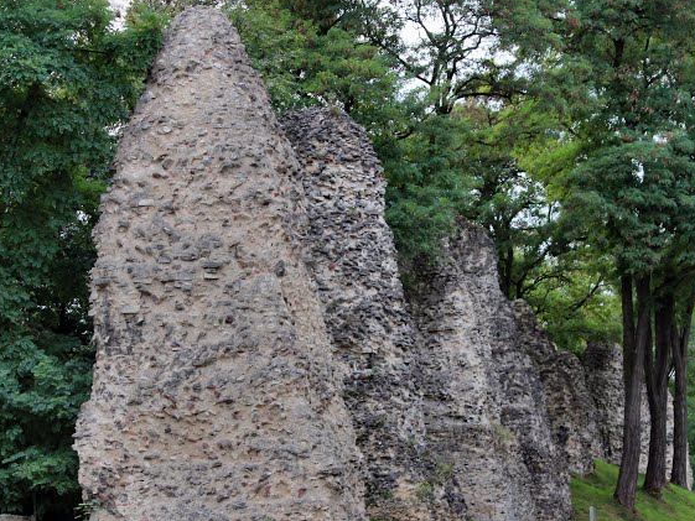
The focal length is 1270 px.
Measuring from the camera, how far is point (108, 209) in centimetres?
2419

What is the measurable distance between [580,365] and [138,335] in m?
30.8

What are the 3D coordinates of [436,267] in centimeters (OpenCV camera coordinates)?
(241, 20, 3429)

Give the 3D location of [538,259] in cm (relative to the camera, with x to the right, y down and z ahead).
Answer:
(672, -4, 4485)

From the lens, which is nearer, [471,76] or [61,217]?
[61,217]

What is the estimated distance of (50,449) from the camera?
2428 cm

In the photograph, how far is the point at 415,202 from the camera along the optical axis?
32904mm

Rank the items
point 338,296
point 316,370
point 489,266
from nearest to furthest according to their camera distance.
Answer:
point 316,370 < point 338,296 < point 489,266

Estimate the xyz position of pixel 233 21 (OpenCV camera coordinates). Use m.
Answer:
(-2.68, -5.60, 29.86)

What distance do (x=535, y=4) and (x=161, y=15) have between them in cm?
1383

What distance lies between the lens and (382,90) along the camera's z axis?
3284 cm

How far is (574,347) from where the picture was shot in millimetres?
56077

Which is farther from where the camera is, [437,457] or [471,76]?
[471,76]

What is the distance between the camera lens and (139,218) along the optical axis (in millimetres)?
23949

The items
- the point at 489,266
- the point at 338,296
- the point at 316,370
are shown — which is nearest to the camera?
the point at 316,370

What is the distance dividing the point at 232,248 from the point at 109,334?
9.10 feet

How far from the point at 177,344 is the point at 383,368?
718cm

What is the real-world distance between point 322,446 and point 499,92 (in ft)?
60.0

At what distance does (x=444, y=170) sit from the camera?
34344 millimetres

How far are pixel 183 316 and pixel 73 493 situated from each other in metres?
4.65

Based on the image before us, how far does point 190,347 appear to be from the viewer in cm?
2282

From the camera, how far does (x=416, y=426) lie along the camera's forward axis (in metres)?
29.3

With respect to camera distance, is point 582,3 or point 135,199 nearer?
point 135,199
